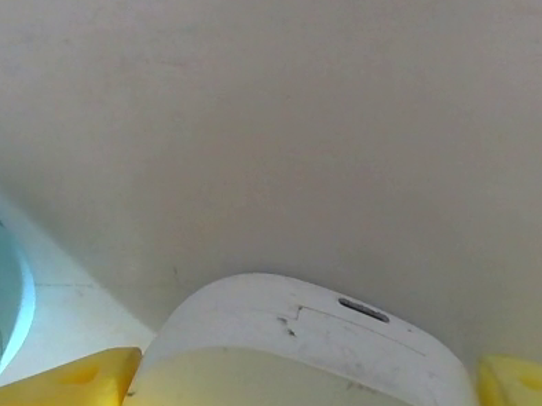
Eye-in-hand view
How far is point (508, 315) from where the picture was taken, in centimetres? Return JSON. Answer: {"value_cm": 9.1}
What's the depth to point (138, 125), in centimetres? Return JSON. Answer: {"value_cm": 8.8}
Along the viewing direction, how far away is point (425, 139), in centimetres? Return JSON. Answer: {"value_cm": 8.1}
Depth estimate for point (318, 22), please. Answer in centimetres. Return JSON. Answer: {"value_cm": 7.6}
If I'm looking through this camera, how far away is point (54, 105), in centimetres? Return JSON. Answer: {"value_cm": 8.9}
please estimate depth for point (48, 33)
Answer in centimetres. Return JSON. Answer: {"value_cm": 8.4}
